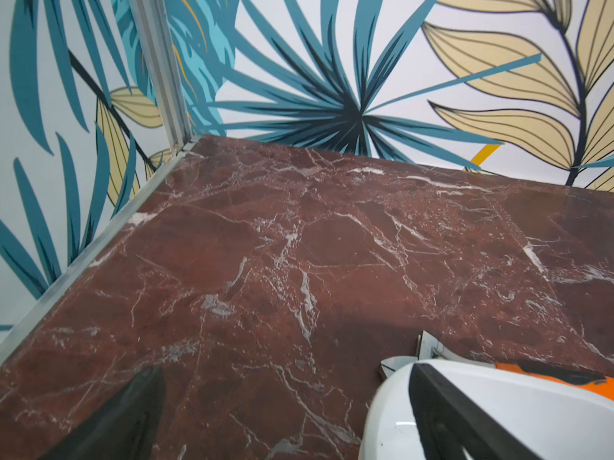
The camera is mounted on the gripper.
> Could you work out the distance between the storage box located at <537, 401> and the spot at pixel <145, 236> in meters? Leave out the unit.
0.338
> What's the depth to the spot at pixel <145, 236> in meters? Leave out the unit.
0.274
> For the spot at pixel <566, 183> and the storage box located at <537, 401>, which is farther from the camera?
spot at pixel <566, 183>
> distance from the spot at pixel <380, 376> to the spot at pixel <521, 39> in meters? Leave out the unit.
0.415
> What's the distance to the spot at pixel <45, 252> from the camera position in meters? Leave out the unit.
0.260
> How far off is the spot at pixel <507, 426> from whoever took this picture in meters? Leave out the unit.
0.159
